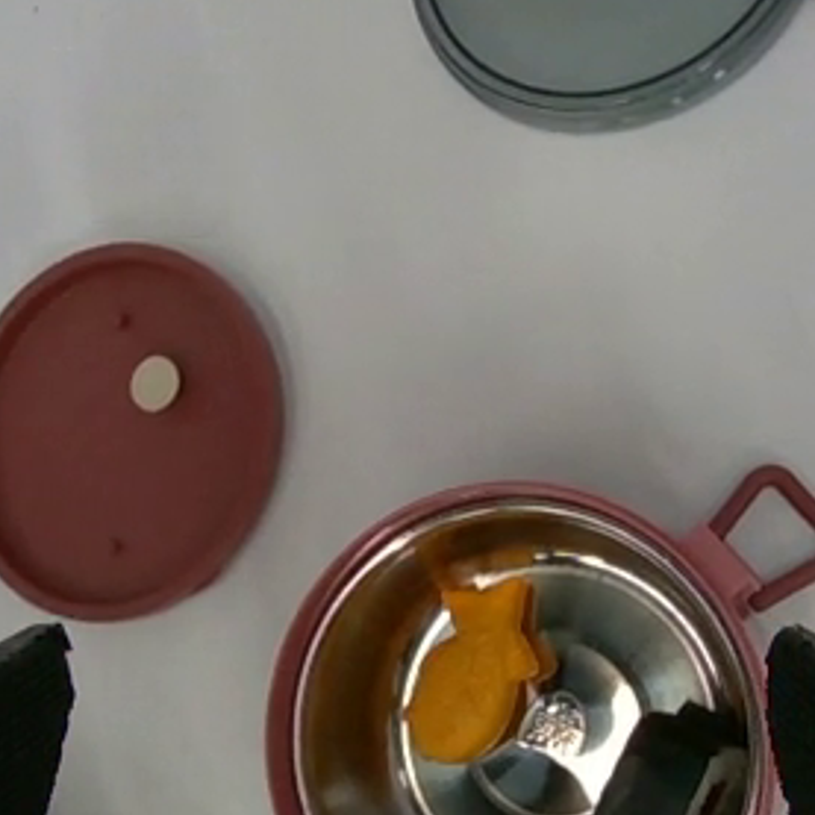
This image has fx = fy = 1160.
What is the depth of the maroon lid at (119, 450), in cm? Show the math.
Actual span ≈ 14.3 cm
Endpoints: (119, 245), (119, 619)
Span in pixels = 619 − 245 = 374 px
Depth = focal length × actual span ÷ span in pixels = 1160 × 14.3 ÷ 374 = 44.4 cm
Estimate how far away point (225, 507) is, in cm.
42.2
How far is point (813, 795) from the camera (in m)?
0.13
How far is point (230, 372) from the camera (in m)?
0.43
